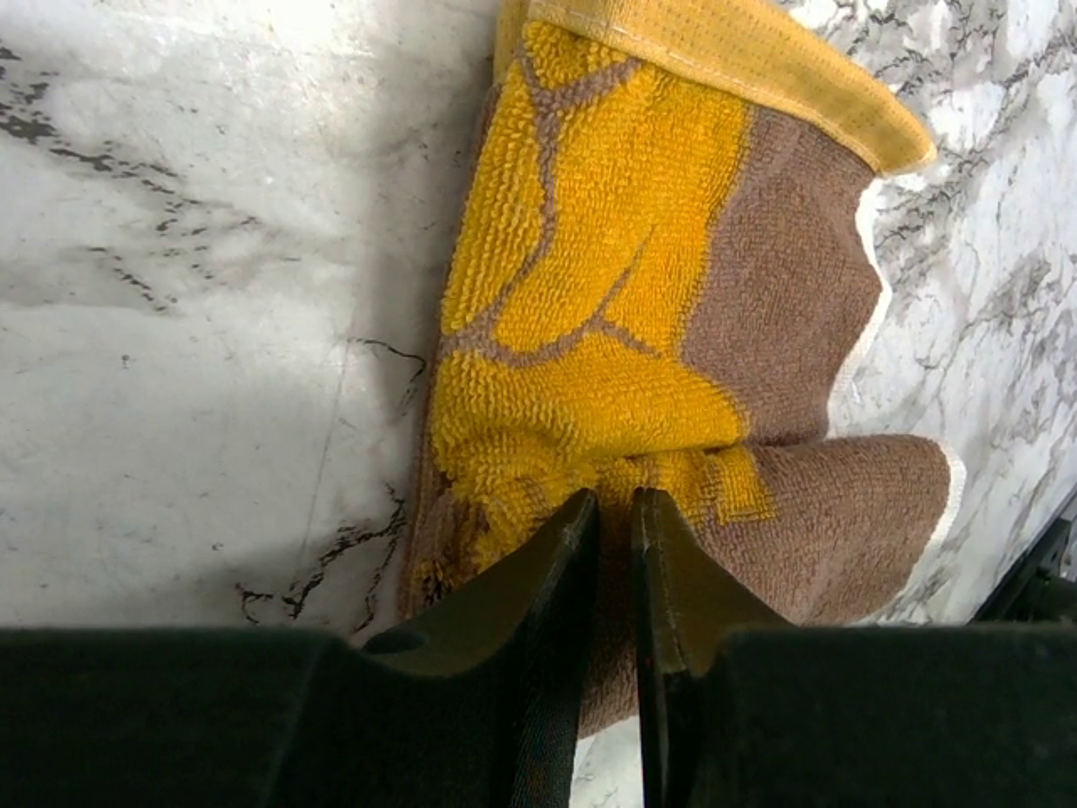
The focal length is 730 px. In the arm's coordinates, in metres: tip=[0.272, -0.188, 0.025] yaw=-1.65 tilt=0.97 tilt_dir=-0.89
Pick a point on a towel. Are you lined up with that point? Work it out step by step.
Towel: at (663, 295)
Where the gripper would land, going straight down: (612, 503)
Gap right in the image ≈ 0.020 m
Gap up in the image ≈ 0.041 m
Image right, in the arm's axes = (cos(yaw), sin(yaw)) = (cos(-1.65), sin(-1.65)) = (-0.079, -0.997)
Image up, in the arm's axes = (-sin(yaw), cos(yaw)) = (0.997, -0.079)
Move = gap right × image right + gap up × image up = 0.020 × (-0.079, -0.997) + 0.041 × (0.997, -0.079) = (0.039, -0.023) m
New position = tip + move = (0.272, -0.188) + (0.039, -0.023) = (0.311, -0.211) m
Distance to move = √(0.039² + (-0.023)²) = 0.045 m
Lined up (within 0.02 m)? 0.045 ≥ 0.02, so no
